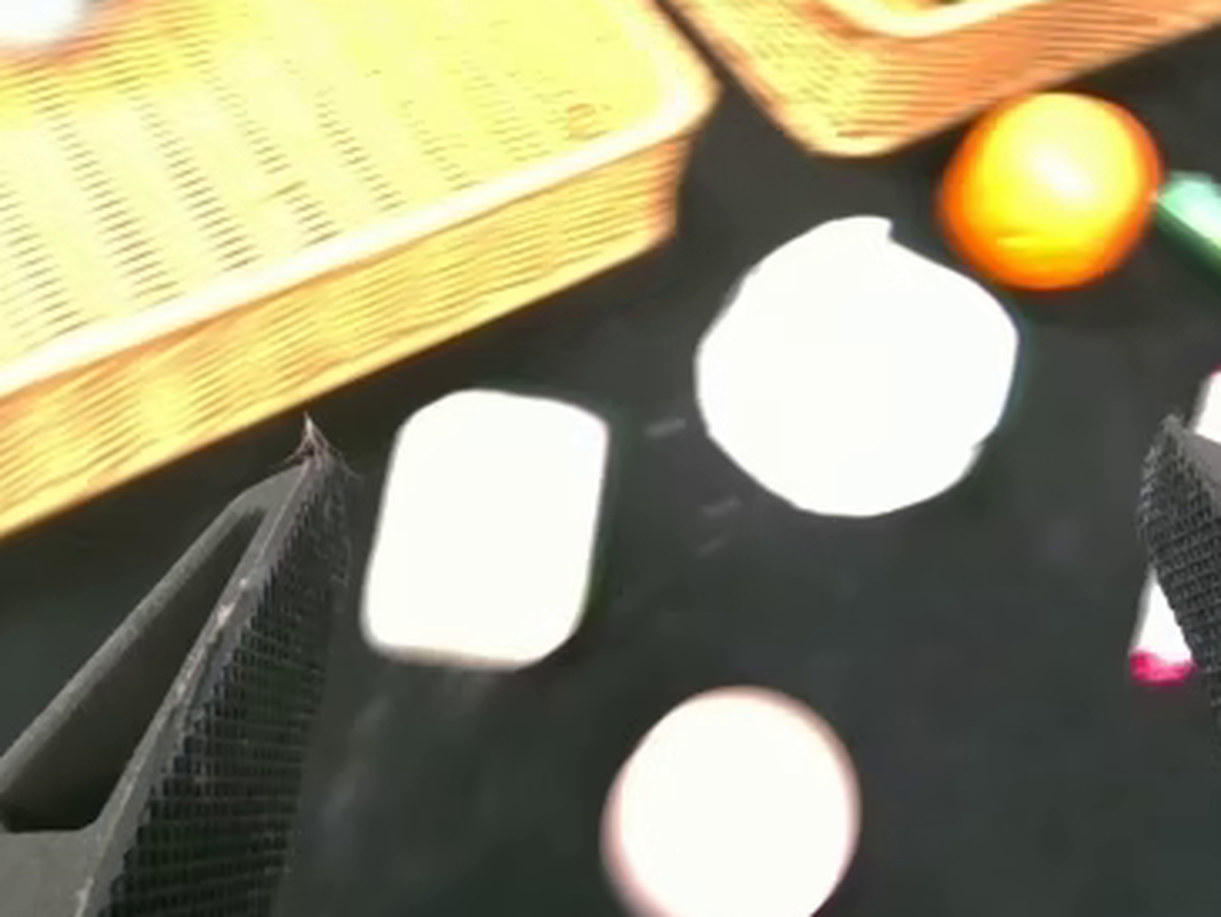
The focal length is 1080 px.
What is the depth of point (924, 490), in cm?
39.2
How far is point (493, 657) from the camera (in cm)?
32.5
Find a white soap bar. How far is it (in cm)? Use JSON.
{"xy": [480, 573], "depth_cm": 32.4}
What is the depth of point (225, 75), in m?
0.421
